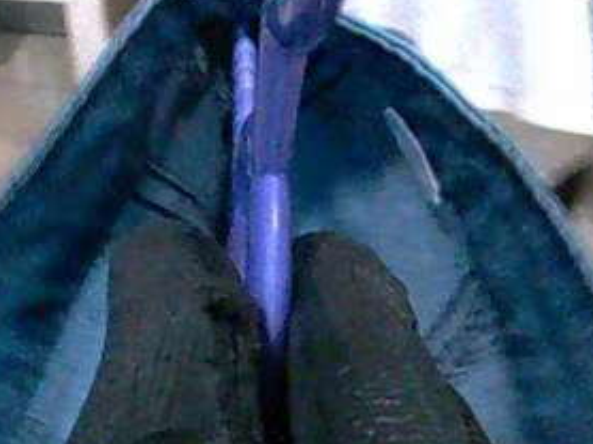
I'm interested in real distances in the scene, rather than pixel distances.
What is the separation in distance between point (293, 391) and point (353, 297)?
11 millimetres

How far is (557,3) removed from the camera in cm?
46.9

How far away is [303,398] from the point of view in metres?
0.071

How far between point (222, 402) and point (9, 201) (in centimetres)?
10.5

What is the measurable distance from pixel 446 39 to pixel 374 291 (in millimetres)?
480

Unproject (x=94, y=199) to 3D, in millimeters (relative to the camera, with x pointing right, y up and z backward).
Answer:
(-40, 4, -165)

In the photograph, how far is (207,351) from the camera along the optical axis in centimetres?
6.9

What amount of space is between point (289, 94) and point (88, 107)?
3.30 inches

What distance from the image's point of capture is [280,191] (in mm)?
91

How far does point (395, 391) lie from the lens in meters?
0.069

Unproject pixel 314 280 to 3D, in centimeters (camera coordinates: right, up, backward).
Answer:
(0.1, -0.6, -8.5)

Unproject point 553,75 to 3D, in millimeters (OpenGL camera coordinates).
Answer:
(136, 79, -483)

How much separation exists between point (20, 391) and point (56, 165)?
0.149 ft

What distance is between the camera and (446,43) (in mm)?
542

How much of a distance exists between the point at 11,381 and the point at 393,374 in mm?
115

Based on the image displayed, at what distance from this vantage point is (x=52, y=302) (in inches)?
6.53

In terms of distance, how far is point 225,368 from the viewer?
0.224 feet

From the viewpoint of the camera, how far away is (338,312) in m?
0.079
